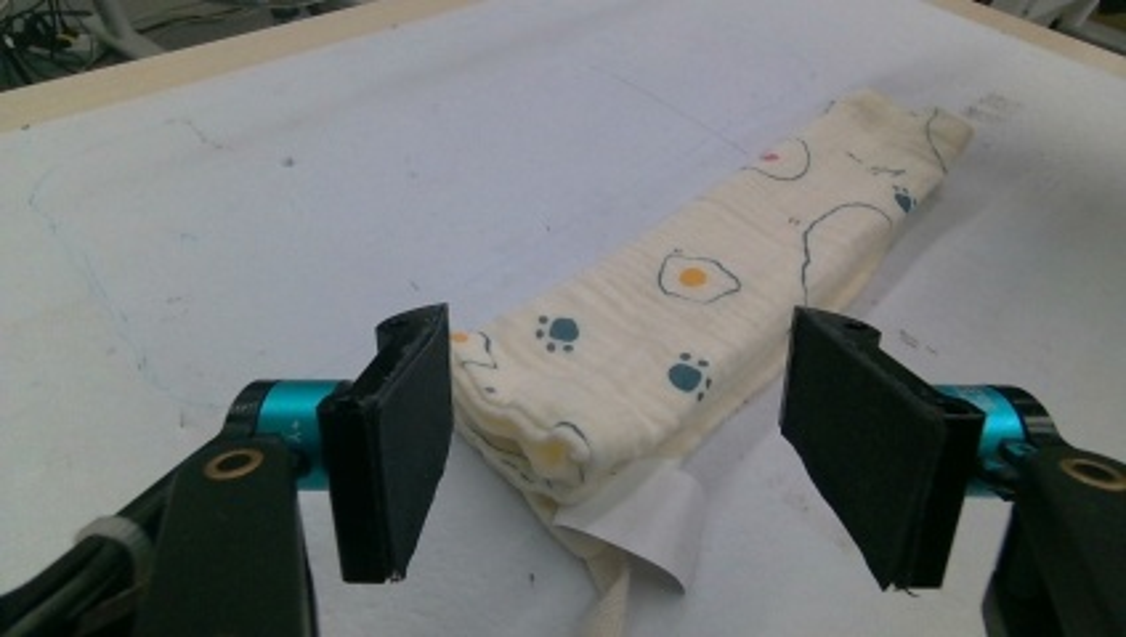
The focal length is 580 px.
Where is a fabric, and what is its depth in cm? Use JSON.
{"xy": [606, 372], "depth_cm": 17.9}
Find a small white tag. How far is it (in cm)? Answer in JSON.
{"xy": [643, 513], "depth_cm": 16.2}
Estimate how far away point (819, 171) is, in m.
0.27
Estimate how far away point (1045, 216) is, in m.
0.30
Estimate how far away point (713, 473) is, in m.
0.19
